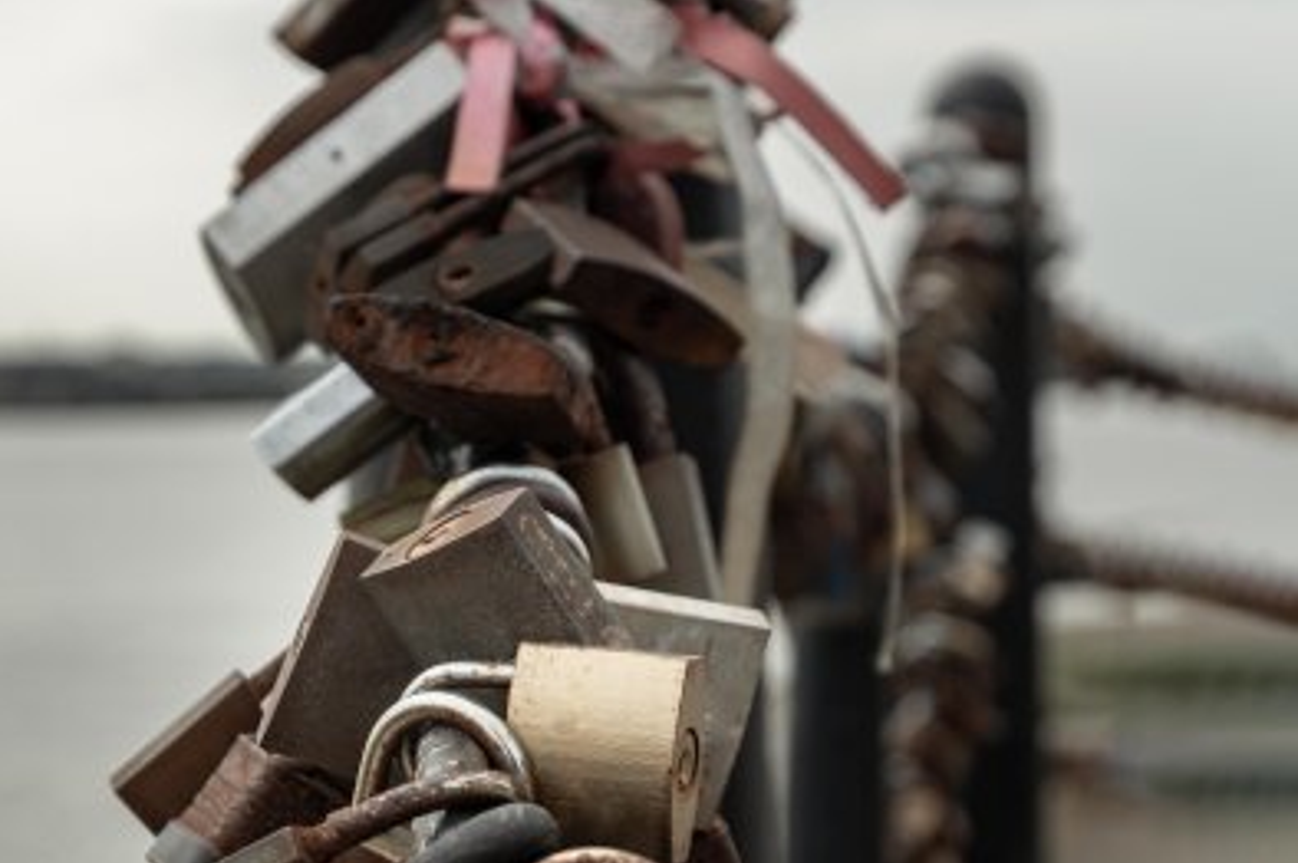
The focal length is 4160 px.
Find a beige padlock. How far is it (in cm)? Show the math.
Location: (614, 742)
Edge pixels: (538, 643), (683, 858)
Size in the image = √((683 - 538)² + (858 - 643)²) = 259 px
True size ≈ 3.0 cm
Depth = focal length · true size / size in the image = 4160 · 3.0 / 259 = 48.2 cm
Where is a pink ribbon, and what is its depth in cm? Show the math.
Location: (789, 97)
Edge pixels: (680, 11), (904, 192)
Size in the image = √((904 - 680)² + (192 - 11)²) = 288 px
True size ≈ 5.1 cm
Depth = focal length · true size / size in the image = 4160 · 5.1 / 288 = 73.7 cm
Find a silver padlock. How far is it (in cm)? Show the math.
Location: (327, 192)
Edge pixels: (232, 304), (452, 51)
Size in the image = √((452 - 232)² + (304 - 51)²) = 335 px
True size ≈ 5.6 cm
Depth = focal length · true size / size in the image = 4160 · 5.6 / 335 = 69.5 cm
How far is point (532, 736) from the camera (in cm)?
47.7
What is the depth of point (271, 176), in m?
0.704
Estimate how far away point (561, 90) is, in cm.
68.6
